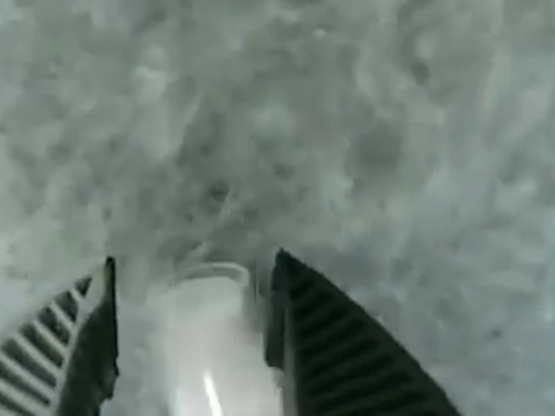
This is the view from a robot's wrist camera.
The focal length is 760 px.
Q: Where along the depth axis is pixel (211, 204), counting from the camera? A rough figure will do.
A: 13 cm
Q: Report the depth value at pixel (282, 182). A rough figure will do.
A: 13 cm
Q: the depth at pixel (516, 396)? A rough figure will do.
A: 14 cm
